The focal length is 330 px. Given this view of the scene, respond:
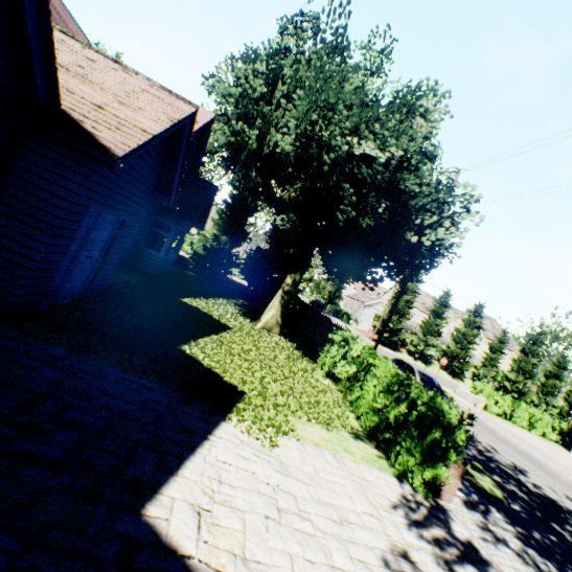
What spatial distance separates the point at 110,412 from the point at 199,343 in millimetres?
4424

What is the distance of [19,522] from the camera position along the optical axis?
2.82 m

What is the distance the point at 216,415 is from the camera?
5.93 m

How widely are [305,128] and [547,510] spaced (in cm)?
1262

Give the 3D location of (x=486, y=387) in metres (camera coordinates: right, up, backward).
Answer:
(16.66, -8.32, -27.39)

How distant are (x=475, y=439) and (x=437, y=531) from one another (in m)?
10.6

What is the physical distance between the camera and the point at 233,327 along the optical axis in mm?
12963

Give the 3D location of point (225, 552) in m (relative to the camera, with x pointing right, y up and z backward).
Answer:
(-0.58, -2.57, -3.40)

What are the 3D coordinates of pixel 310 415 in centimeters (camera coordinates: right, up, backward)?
(57, -295, -782)

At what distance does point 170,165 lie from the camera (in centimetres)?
934

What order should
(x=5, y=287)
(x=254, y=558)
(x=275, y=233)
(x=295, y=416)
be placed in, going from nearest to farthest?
(x=254, y=558), (x=5, y=287), (x=295, y=416), (x=275, y=233)

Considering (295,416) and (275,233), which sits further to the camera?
(275,233)

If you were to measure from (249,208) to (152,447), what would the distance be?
65.2 ft

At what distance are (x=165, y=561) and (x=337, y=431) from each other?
211 inches

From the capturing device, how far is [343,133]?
993 centimetres

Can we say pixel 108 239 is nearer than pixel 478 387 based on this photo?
Yes

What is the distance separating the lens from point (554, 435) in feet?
94.3

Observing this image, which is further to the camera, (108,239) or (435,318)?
(435,318)

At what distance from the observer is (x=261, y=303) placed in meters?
25.2

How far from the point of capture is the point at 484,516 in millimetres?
6958

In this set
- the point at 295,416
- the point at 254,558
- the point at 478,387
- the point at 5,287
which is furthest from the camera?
the point at 478,387

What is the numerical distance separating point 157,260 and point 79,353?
10.5m

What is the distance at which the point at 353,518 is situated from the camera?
490 cm
